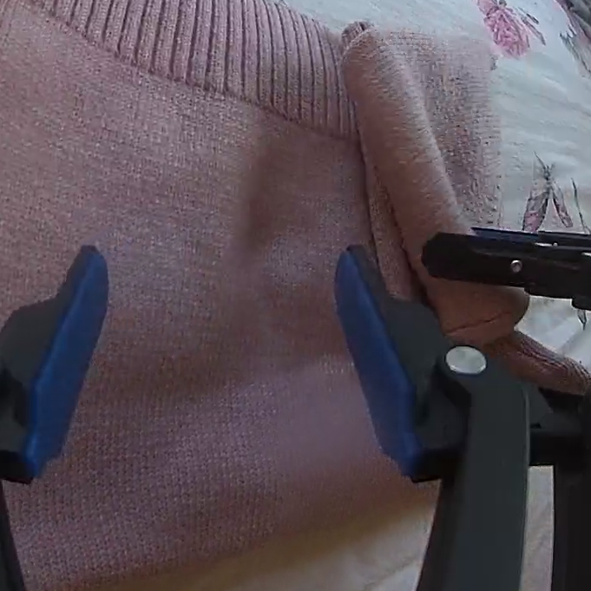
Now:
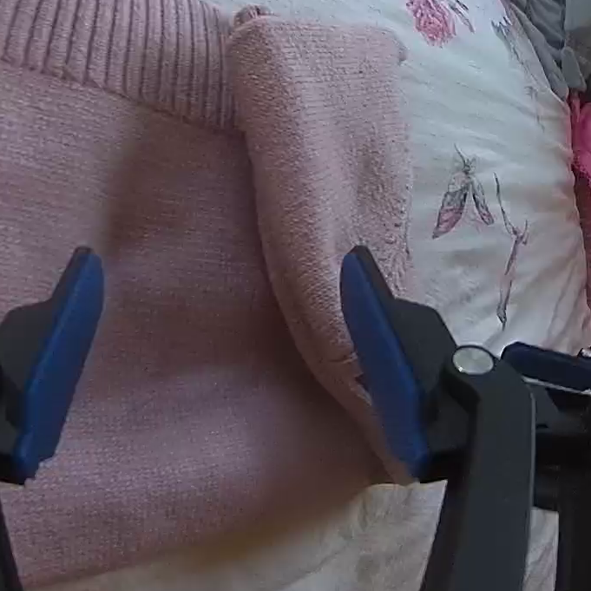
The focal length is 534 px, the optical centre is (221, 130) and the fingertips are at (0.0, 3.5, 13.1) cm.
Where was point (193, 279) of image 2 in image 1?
[322, 274]
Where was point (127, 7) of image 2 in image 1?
[253, 24]
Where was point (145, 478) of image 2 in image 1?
[283, 460]
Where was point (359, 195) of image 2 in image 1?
[461, 196]
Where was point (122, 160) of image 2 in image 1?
[260, 164]
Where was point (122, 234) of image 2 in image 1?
[261, 232]
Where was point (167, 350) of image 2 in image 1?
[302, 340]
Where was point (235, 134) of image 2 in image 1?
[352, 141]
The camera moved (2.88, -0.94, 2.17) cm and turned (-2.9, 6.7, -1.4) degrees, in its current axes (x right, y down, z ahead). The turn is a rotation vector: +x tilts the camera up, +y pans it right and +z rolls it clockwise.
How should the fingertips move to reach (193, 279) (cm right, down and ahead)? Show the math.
Match in image 1: (322, 274)
Lens distortion: too large to triangulate
Depth by eye ≈ 21.7 cm
Right of the camera ≈ -1.2 cm
Down from the camera ≈ 6.3 cm
Offset = (right, down, depth) - fingertips = (-1.2, 6.3, 21.7) - (0.0, 3.5, 13.1) = (-1.2, 2.8, 8.6) cm
Is that point where the fingertips would close? no
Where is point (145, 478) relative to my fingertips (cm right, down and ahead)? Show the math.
Match in image 1: (283, 460)
Lens distortion: too large to triangulate
Depth by eye ≈ 17.6 cm
Right of the camera ≈ -3.0 cm
Down from the camera ≈ 13.7 cm
Offset = (right, down, depth) - fingertips = (-3.0, 13.7, 17.6) - (0.0, 3.5, 13.1) = (-3.0, 10.2, 4.5) cm
Is that point where the fingertips would close? no
